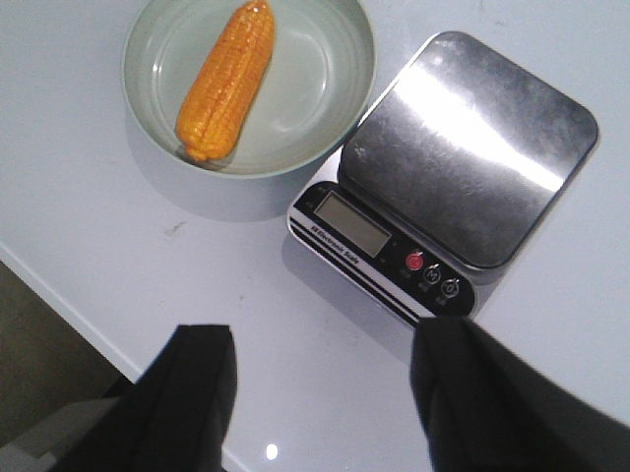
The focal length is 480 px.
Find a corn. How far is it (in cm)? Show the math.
Pixel: (218, 102)
Opposite edges: (201, 68), (256, 90)
Size in the image = sqrt((256 - 201)**2 + (90 - 68)**2) = 59 px
Physical size ~ 4.2 cm
Depth = focal length * physical size / size in the image = 480 * 4.2 / 59 = 34.2 cm
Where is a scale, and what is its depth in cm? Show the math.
Pixel: (425, 206)
Opposite edges: (361, 288), (524, 70)
Size in the image = sqrt((524 - 361)**2 + (288 - 70)**2) = 272 px
Physical size ~ 19.6 cm
Depth = focal length * physical size / size in the image = 480 * 19.6 / 272 = 34.6 cm
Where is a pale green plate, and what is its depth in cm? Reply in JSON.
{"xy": [311, 98], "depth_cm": 38.7}
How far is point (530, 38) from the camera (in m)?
0.402
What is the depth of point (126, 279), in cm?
36.3
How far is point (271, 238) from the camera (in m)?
0.367
